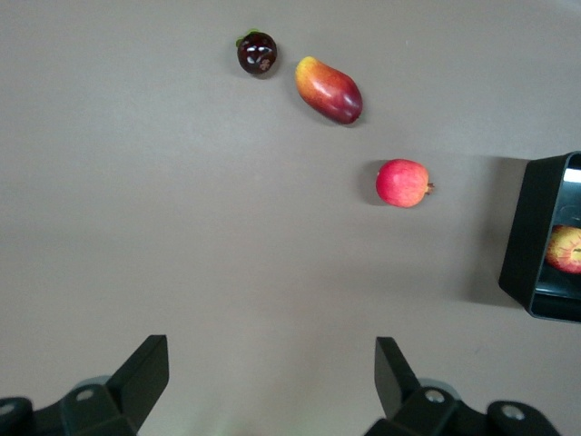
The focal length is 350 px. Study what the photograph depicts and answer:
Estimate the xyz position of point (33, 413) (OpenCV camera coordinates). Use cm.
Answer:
(-7.6, 5.6, 10.2)

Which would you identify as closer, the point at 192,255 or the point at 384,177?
the point at 384,177

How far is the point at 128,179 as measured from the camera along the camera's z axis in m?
0.605

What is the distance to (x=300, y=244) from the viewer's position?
0.611 metres

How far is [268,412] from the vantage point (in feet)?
2.183

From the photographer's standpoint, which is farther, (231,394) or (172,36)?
(231,394)

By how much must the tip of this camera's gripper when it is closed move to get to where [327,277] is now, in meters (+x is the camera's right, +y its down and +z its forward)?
(0.070, 0.035, 0.454)

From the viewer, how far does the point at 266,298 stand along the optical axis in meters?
0.629

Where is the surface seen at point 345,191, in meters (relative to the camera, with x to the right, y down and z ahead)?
(0.088, -0.052, 0.594)

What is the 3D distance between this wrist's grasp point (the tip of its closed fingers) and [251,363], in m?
0.530

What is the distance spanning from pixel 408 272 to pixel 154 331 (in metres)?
0.472

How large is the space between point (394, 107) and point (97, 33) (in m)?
0.499

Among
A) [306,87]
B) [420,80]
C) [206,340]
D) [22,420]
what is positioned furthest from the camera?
[206,340]

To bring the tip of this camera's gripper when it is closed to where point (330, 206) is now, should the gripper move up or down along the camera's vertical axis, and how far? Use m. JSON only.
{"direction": "up", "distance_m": 0.088}

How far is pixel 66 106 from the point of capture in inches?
23.20

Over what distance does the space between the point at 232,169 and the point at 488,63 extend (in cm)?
44.6

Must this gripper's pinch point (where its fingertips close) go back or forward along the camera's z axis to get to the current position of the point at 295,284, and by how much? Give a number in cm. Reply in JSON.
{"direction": "forward", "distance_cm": 45.9}

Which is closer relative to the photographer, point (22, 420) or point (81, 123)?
point (22, 420)

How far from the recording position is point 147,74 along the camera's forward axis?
577 mm

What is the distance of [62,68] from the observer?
580mm

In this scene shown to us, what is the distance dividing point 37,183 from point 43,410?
64.0cm

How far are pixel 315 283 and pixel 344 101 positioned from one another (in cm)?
30.7

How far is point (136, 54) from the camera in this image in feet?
1.878

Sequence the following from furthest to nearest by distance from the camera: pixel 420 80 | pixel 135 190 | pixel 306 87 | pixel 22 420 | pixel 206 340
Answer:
pixel 206 340 → pixel 135 190 → pixel 420 80 → pixel 306 87 → pixel 22 420

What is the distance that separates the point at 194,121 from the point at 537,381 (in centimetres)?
76.6

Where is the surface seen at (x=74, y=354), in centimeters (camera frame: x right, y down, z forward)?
(-41.4, 25.2, 66.1)

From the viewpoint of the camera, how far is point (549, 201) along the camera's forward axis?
49.7cm
